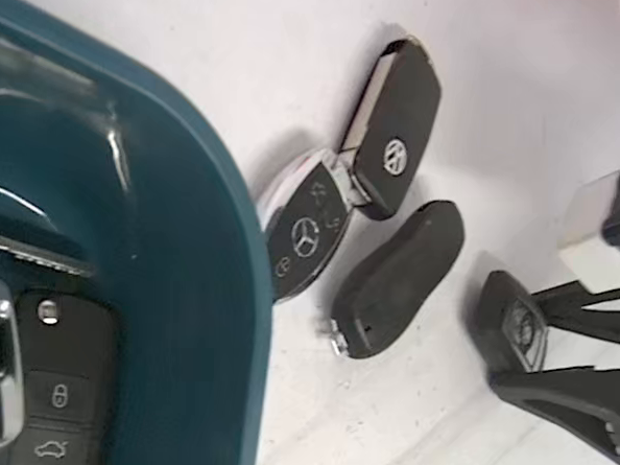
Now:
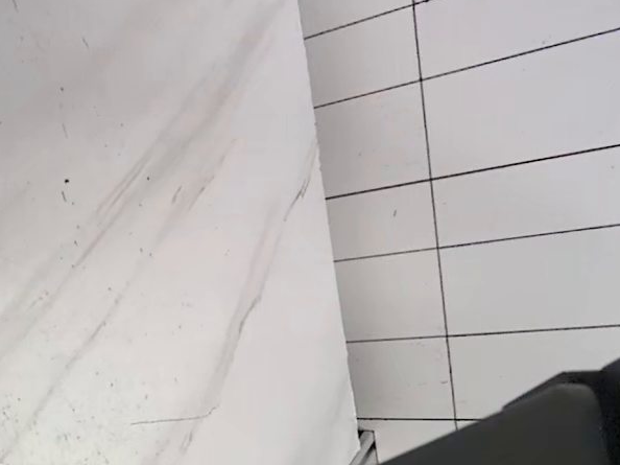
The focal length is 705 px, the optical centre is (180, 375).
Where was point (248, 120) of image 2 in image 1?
out of view
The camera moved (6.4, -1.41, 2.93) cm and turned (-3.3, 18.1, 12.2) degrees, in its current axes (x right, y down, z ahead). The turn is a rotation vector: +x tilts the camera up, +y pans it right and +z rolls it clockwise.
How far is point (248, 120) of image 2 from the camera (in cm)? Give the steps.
Match in image 1: out of view, so can't triangulate
Depth by eye ≈ 48.3 cm
